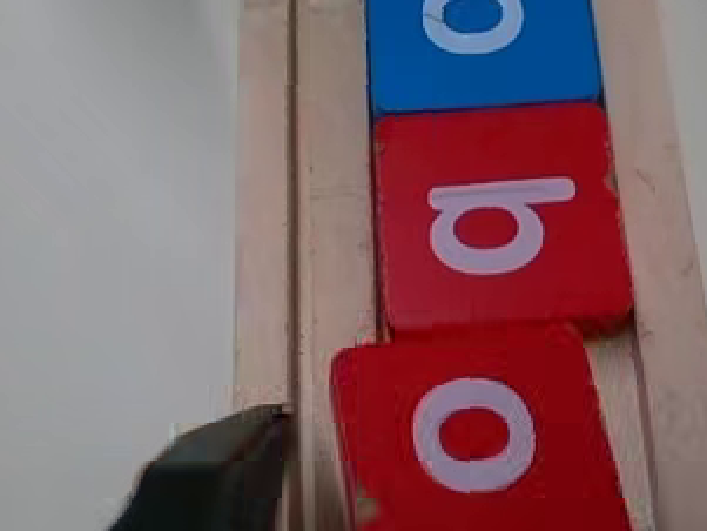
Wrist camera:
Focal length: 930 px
Q1. closer one? the point at <158, 34> / the point at <365, 186>
A1. The point at <365, 186>.

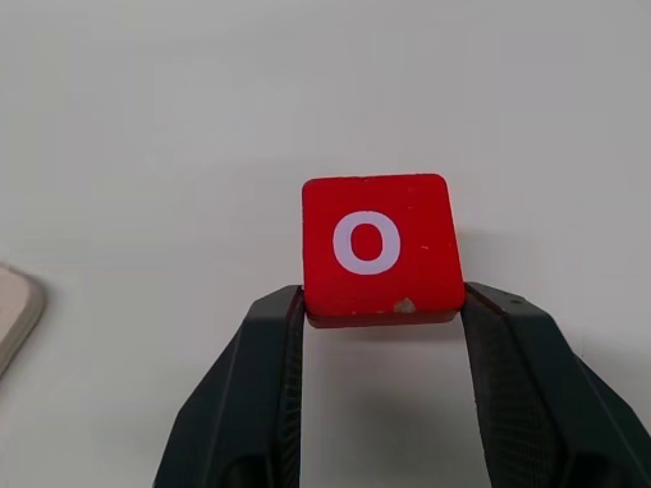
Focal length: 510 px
Q2. closer one? the point at <19, 395> / the point at <611, 441>
A2. The point at <611, 441>.

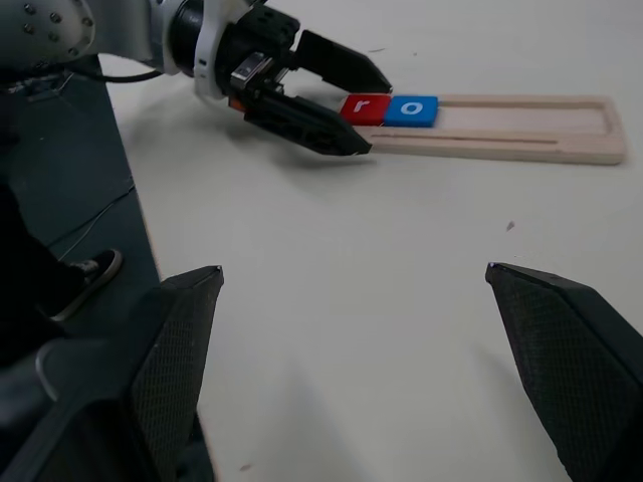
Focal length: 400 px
Q3. closer one? the point at <184, 155> / the point at <611, 123>
A3. The point at <611, 123>.

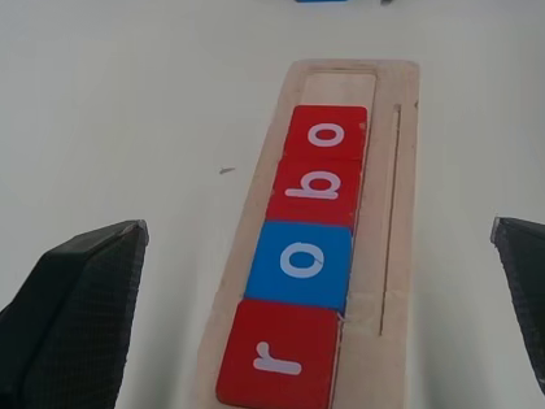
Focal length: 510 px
Q4. closer one? the point at <352, 290> / the point at <528, 134>
A4. The point at <352, 290>.

